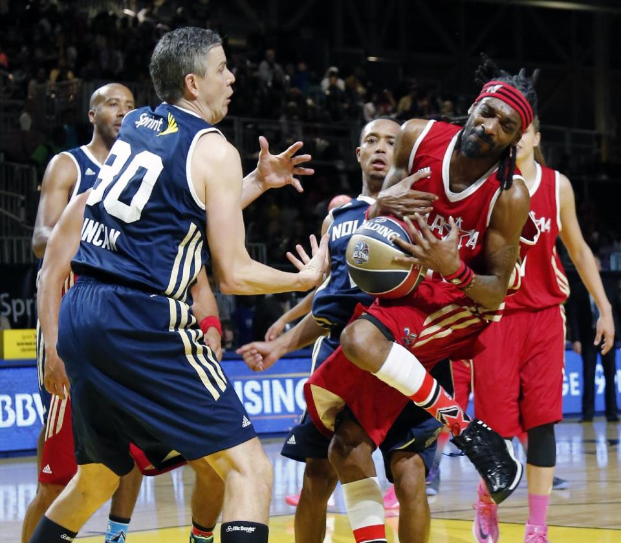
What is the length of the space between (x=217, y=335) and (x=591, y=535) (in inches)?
93.8

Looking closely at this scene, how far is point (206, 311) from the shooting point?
4.75m

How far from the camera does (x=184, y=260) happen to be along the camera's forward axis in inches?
145

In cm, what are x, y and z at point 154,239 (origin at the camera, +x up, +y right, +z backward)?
(11, -54, -362)

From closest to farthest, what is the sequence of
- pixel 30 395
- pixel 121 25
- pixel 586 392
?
pixel 30 395
pixel 586 392
pixel 121 25

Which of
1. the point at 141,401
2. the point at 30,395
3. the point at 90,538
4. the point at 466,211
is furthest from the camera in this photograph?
the point at 30,395

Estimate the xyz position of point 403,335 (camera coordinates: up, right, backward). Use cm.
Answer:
(-26, 38, -427)

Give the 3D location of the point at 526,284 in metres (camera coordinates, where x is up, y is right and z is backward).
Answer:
(-0.07, 1.15, -5.61)

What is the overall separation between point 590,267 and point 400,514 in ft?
6.99

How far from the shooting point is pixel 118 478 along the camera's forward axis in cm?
395

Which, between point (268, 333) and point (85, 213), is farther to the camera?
point (268, 333)

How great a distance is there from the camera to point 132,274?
3604mm

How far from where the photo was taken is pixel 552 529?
587cm

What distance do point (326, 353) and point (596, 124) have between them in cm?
2645

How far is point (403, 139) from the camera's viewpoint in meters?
4.48

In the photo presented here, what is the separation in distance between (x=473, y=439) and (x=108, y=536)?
179 centimetres

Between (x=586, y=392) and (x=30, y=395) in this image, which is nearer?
(x=30, y=395)

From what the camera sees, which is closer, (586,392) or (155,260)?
(155,260)

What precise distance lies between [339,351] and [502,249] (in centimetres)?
82

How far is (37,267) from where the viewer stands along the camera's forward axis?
1201cm

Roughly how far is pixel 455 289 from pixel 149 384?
4.77 feet

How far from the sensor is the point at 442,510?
22.1 feet

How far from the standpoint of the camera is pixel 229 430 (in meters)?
3.55
